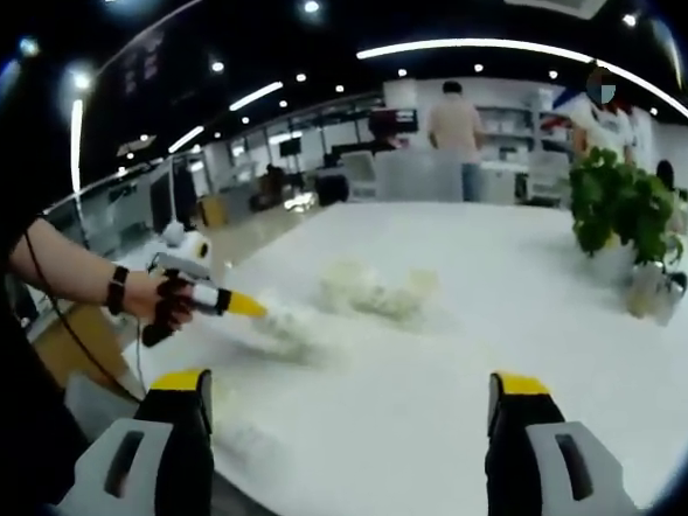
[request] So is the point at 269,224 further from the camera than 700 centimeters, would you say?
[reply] Nope.
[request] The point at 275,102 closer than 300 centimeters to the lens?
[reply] Nope.
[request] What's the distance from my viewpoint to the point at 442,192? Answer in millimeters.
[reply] I'd say 1090 millimeters.
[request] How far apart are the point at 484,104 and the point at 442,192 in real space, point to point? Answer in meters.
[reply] Straight line: 4.203 meters.
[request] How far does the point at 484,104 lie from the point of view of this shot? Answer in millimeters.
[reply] 3513 millimeters, roughly.
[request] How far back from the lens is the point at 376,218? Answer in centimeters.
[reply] 99.3 centimeters.
